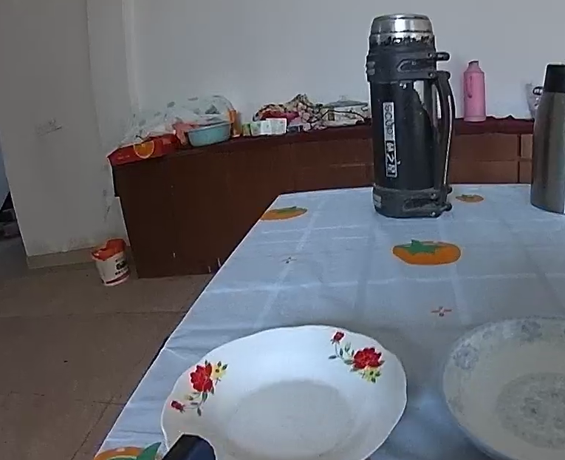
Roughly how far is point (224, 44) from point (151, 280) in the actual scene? 160 cm
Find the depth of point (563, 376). 29 cm
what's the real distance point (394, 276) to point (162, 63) 290 cm
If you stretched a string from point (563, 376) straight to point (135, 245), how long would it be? 292 cm
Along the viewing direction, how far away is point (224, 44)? 281 cm
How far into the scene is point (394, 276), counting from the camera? 52 cm
